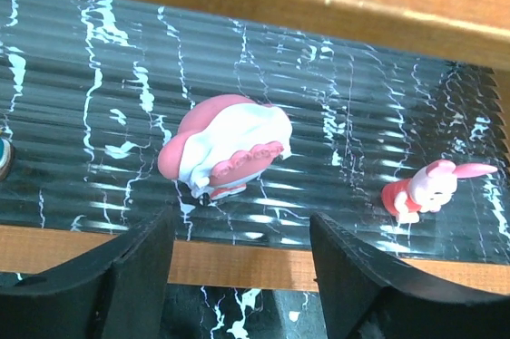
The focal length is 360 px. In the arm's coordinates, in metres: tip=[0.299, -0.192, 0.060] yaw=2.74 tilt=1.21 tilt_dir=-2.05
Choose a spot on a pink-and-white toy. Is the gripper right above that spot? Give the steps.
Pink-and-white toy: at (223, 150)
Going straight down, the gripper lands at: (226, 240)
Error right in the image ≈ -0.013 m
Error up in the image ≈ 0.022 m
Image right, in the arm's axes = (cos(yaw), sin(yaw)) = (cos(2.74), sin(2.74)) = (-0.920, 0.391)
Image up, in the arm's axes = (-sin(yaw), cos(yaw)) = (-0.391, -0.920)
Move = error right · image right + error up · image up = -0.013 · (-0.920, 0.391) + 0.022 · (-0.391, -0.920) = (0.003, -0.025) m
New position = tip + move = (0.299, -0.192) + (0.003, -0.025) = (0.302, -0.217) m
Distance to move = √(0.003² + (-0.025)²) = 0.025 m
Lined up (within 0.02 m)? 0.025 ≥ 0.02, so no
